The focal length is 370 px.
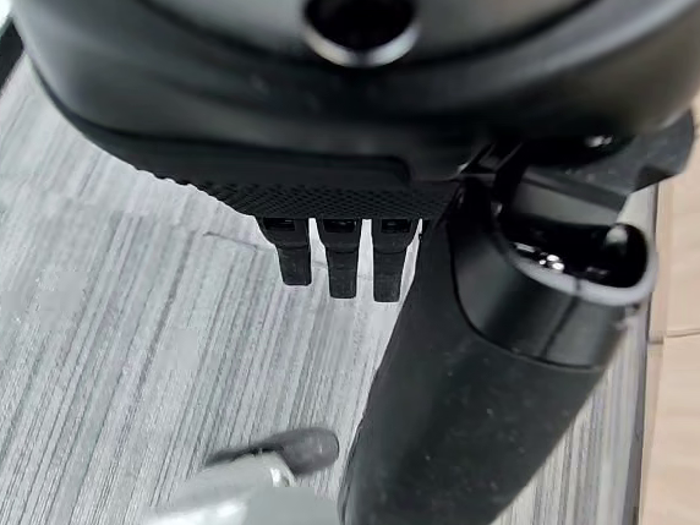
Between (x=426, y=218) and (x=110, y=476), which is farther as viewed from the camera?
(x=110, y=476)

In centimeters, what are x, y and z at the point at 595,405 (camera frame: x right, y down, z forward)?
(37.4, 21.8, 53.3)

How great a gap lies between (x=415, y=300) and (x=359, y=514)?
0.061 meters

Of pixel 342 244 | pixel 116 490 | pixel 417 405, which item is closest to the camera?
pixel 417 405

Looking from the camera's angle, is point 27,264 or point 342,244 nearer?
point 342,244

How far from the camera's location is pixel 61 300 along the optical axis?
47.9 cm

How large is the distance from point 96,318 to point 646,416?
79.5cm

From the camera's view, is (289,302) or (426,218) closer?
(426,218)

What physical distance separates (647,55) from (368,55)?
0.031 metres

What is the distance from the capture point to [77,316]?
18.80 inches

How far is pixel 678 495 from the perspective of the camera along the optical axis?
0.481m

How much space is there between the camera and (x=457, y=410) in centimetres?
6.1

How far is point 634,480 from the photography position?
1.697 ft

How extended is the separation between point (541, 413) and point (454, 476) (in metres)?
0.023

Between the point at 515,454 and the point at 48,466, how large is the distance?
1.879ft

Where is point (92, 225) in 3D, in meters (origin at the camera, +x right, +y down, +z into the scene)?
(-0.329, -0.046, 0.501)

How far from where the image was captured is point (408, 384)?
6.8cm

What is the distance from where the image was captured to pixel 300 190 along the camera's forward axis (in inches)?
3.25

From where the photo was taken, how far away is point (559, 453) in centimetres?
52.2

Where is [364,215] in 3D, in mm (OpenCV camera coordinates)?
(4, -12, 94)

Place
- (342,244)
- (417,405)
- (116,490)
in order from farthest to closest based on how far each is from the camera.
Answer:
(116,490)
(342,244)
(417,405)

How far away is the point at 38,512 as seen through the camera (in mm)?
426

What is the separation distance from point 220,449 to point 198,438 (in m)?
0.031
